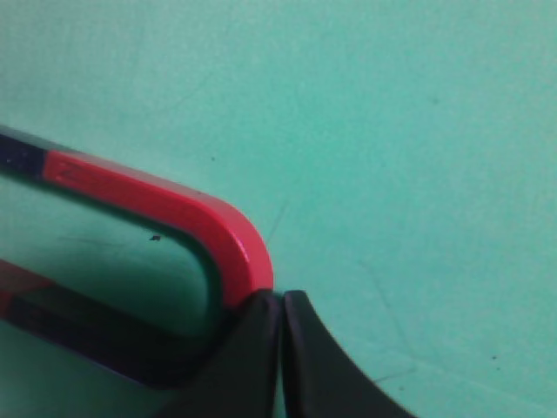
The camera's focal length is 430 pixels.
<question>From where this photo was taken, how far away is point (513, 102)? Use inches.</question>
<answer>I'd say 4.3in.</answer>
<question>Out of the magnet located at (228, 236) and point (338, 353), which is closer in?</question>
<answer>Going with point (338, 353).</answer>
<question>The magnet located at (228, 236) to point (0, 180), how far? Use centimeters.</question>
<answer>They're about 7.8cm apart.</answer>
